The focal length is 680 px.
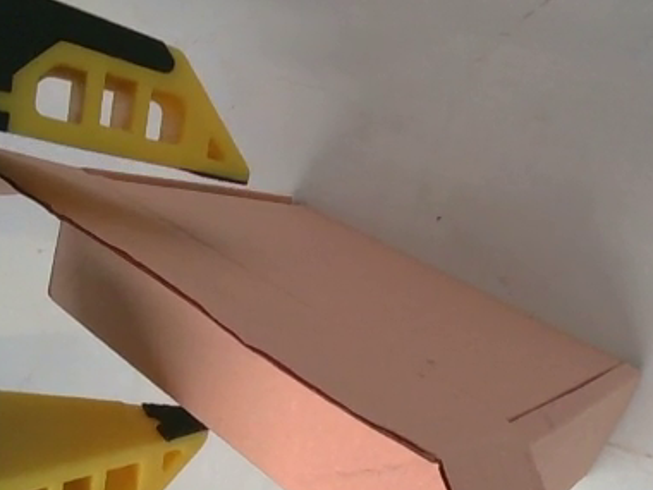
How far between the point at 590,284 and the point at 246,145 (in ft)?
0.526

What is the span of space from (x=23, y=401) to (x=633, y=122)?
0.195 metres

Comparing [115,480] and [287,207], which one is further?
[287,207]

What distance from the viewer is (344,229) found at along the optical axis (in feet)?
0.853

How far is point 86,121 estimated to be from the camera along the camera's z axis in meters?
0.141

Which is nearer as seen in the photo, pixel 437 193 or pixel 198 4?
pixel 437 193

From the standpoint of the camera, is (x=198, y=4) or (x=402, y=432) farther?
(x=198, y=4)

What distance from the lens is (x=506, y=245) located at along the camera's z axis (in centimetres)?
23.1

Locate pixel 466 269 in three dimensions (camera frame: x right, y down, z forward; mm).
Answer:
(50, 9, 239)

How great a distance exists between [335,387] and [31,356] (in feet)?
1.031

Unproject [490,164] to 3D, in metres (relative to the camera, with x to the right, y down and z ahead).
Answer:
(0.058, -0.028, 0.237)

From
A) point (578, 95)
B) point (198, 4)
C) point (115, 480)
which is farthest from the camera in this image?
point (198, 4)

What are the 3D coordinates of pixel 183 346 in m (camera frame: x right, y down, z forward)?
(-0.031, 0.022, 0.145)

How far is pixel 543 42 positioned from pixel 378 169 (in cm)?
7.4

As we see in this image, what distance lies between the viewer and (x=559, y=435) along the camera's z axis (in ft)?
0.498

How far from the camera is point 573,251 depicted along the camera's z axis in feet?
0.716

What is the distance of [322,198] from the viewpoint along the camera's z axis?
10.95 inches

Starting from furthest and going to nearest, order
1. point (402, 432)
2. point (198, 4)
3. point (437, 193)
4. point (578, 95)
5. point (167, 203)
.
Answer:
point (198, 4) → point (437, 193) → point (578, 95) → point (167, 203) → point (402, 432)

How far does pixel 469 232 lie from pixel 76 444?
5.76 inches

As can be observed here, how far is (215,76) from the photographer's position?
31.8cm

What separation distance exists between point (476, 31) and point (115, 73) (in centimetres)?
14.7

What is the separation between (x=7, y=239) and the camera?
0.409 m

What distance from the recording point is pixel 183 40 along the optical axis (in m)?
0.333
